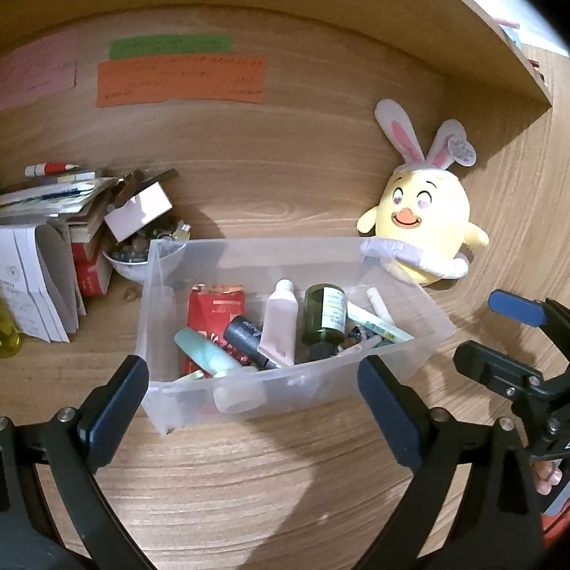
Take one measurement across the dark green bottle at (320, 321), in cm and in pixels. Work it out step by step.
Actual size ≈ 3.9 cm
Edges: (303, 321), (345, 323)
Apparent size = √((345 - 303)² + (323 - 321)²) = 42 px
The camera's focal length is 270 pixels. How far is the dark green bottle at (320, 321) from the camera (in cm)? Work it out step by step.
Distance from the camera = focal length · actual size / apparent size = 270 · 3.9 / 42 = 25.1 cm
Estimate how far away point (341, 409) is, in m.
0.207
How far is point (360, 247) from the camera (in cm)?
30.8
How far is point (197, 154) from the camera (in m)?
0.307
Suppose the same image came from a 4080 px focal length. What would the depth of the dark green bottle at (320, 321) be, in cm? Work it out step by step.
Distance from the camera = focal length · actual size / apparent size = 4080 · 3.9 / 42 = 378.9 cm
